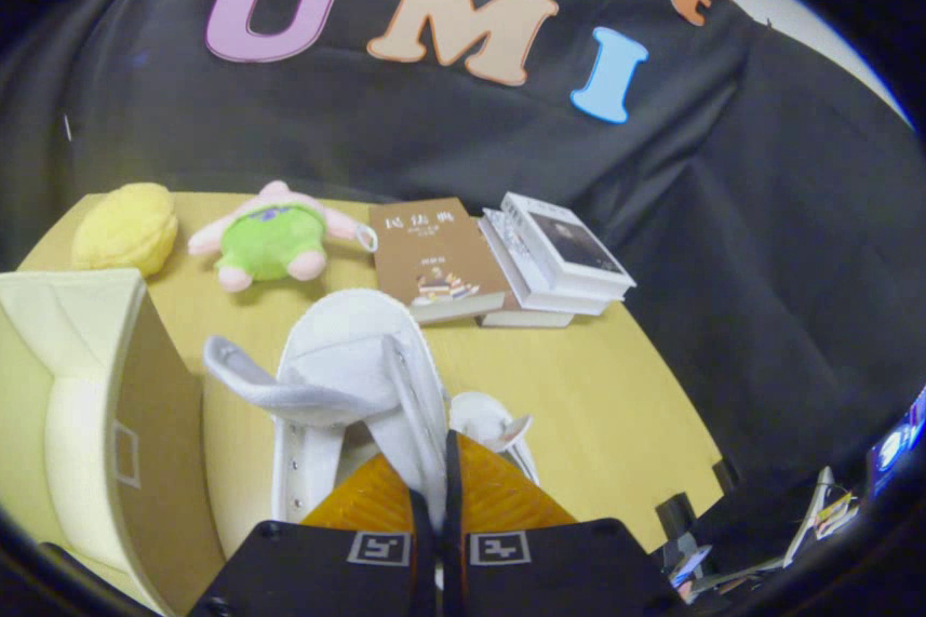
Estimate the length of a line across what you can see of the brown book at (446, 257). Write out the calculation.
True span ≈ 16.8 cm
Edges: (376, 267), (490, 252)
Span in the image = sqrt((490 - 376)^2 + (267 - 252)^2) = 115 px
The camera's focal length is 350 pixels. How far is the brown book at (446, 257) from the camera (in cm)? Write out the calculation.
Depth = focal length * true span / span in the image = 350 * 16.8 / 115 = 51.1 cm
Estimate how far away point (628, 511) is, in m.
0.32
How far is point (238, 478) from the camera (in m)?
0.24
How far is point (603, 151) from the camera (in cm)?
79.7
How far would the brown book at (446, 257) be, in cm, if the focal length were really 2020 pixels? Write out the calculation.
Depth = focal length * true span / span in the image = 2020 * 16.8 / 115 = 295.1 cm
